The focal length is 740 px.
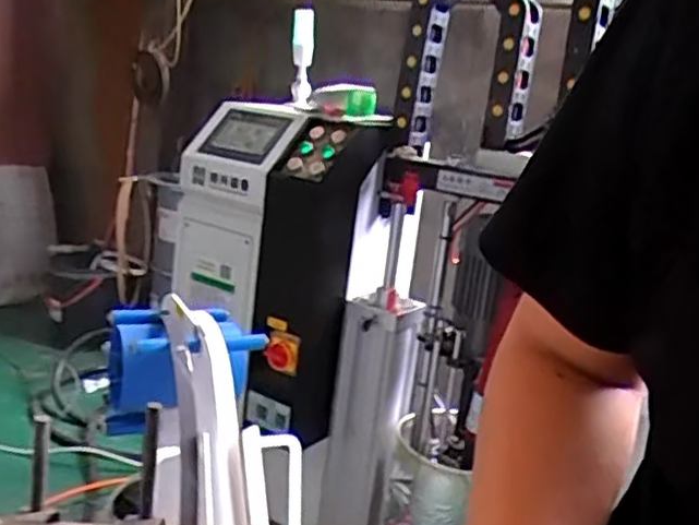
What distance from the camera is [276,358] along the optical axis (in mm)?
1624

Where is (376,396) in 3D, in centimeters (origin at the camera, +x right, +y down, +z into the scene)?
(6.1, 30.2, 168.1)

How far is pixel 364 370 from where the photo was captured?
1656 millimetres

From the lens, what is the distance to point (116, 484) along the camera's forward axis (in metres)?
2.150

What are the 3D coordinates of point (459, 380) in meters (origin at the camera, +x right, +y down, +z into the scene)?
(0.228, 0.244, 1.544)

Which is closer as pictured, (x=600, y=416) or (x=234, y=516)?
(x=600, y=416)

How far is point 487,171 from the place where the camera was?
1.496 m

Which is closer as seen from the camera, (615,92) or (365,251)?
(615,92)

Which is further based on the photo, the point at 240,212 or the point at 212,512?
the point at 240,212

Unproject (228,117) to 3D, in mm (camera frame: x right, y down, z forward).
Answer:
(-291, -349, 1779)

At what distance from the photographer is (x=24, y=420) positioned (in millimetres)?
2638

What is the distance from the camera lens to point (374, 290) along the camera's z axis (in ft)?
5.714

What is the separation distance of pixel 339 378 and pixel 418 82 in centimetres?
68.4

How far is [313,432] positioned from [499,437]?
1283mm

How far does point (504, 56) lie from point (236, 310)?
2.585 feet

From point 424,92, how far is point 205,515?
1092 mm

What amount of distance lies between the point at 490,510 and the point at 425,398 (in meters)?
1.186

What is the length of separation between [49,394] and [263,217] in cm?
153.2

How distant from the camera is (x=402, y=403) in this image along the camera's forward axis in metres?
1.694

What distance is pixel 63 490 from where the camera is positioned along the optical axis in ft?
7.099

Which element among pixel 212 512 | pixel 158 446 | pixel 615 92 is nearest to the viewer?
pixel 615 92

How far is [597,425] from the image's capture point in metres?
0.443

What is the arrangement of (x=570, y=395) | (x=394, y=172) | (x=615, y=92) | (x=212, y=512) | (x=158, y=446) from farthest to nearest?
(x=394, y=172) > (x=158, y=446) > (x=212, y=512) > (x=570, y=395) > (x=615, y=92)
